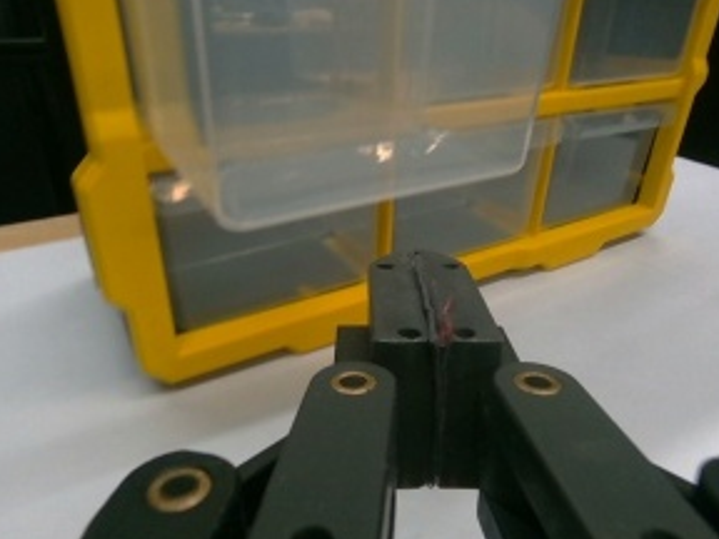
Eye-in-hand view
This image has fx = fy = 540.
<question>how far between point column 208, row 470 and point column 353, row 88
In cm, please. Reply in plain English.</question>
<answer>Taking depth into account, point column 208, row 470 and point column 353, row 88 are 12.8 cm apart.</answer>
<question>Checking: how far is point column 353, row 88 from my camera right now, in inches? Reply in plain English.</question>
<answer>The z-distance from the camera to point column 353, row 88 is 6.4 in.</answer>
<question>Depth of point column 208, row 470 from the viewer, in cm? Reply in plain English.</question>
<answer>The distance from the camera to point column 208, row 470 is 6.1 cm.</answer>
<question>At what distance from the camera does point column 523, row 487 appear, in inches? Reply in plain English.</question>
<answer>Along the camera's viewing axis, point column 523, row 487 is 2.6 in out.</answer>
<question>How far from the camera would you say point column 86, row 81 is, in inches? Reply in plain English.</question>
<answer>From the lens, point column 86, row 81 is about 7.4 in away.</answer>
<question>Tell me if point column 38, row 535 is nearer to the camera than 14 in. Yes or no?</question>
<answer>yes</answer>
